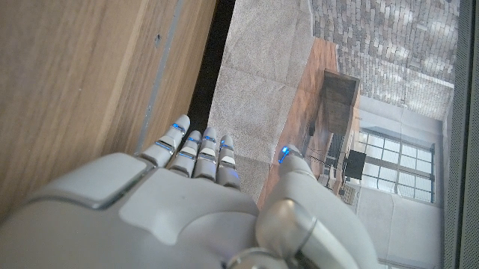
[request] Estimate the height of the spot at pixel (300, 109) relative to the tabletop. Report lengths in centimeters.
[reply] 31.3 centimeters
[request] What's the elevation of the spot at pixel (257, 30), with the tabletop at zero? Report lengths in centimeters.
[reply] 13.7 centimeters
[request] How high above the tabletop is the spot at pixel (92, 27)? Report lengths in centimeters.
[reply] 0.0 centimeters
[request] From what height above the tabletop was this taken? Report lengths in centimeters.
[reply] 10.8 centimeters
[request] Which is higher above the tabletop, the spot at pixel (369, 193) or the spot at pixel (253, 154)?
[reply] the spot at pixel (369, 193)
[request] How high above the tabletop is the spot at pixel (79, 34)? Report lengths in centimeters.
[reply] 0.0 centimeters
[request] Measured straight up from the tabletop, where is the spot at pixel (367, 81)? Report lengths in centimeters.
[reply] 51.2 centimeters
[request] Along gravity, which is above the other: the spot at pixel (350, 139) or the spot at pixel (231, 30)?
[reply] the spot at pixel (350, 139)
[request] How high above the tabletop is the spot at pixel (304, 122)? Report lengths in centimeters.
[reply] 33.2 centimeters
